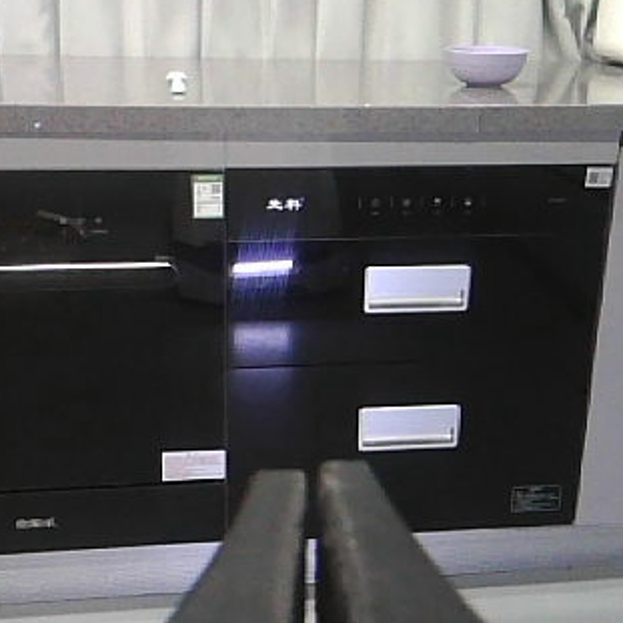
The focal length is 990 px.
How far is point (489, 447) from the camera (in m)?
1.615
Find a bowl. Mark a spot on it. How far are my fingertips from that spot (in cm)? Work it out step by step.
Where the fingertips would meet: at (305, 533), depth ≈ 12.0 cm
Bowl: at (483, 65), depth ≈ 155.5 cm
Forward = object depth − fingertip depth = 155.5 − 12.0 = 143.5 cm
Right of the fingertips ≈ 28.1 cm
Down from the fingertips ≈ -37.3 cm
Distance = √(forward² + right² + down²) = √(143.5² + 28.1² + (-37.3)²) = 150.9 cm
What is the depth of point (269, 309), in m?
1.485
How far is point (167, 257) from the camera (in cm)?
143.7
